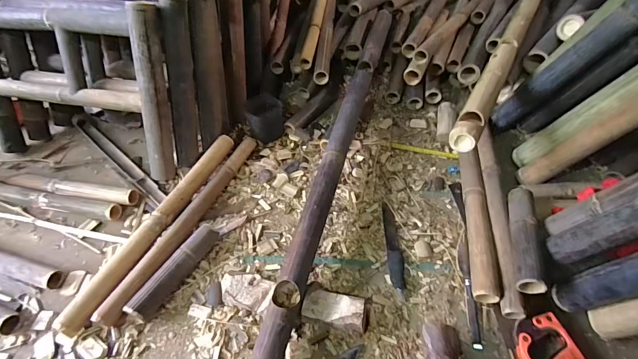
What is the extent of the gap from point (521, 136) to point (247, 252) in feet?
3.044

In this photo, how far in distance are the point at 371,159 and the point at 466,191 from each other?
298 millimetres

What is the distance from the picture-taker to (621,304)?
0.660 metres

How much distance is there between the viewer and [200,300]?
2.662 ft

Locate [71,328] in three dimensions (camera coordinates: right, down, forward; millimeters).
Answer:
(-540, 326, 751)

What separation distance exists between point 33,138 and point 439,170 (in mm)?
1418

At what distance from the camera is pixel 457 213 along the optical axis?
36.82 inches

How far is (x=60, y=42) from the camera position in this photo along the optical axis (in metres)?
0.980

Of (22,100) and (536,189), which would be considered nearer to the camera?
(536,189)

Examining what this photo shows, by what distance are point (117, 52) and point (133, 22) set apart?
0.287 meters

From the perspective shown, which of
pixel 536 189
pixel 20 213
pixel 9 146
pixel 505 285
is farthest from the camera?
pixel 9 146

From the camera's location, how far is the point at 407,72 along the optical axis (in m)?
1.164

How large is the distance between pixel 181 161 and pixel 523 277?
974 mm

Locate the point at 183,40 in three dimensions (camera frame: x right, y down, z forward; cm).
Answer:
(-38.3, -39.2, 97.1)

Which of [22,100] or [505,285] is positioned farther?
[22,100]

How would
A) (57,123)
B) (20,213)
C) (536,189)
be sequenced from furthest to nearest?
(57,123) > (20,213) > (536,189)

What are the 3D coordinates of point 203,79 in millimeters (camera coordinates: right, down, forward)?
(-352, -307, 1055)

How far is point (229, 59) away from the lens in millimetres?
1143

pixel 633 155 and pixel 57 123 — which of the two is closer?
pixel 633 155

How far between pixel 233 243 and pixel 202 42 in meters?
0.589

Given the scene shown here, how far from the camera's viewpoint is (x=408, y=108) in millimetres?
1250

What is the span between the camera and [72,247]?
3.090 ft

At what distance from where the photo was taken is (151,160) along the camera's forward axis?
1.053 metres
